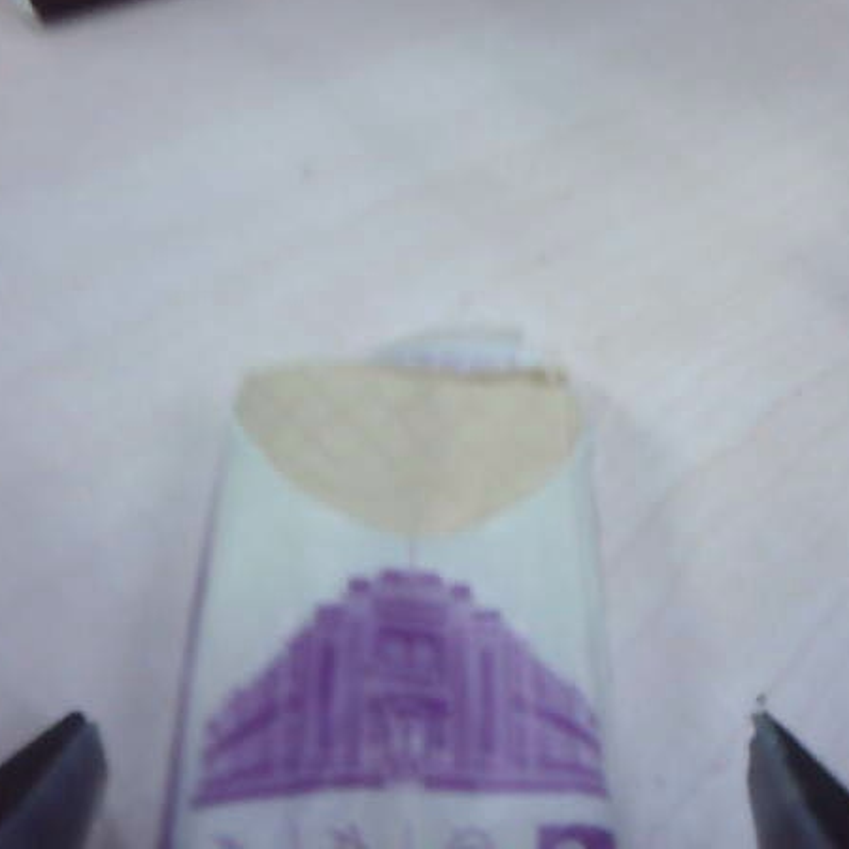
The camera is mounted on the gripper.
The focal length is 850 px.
axial distance tip to the tissue @ (412, 442) (mm): 36
the tissue @ (412, 442) vertical alignment error from the tool axis, hand camera (mm; count up as positive): 17
the tissue @ (412, 442) horizontal offset from tool tip (mm; positive means right): -3
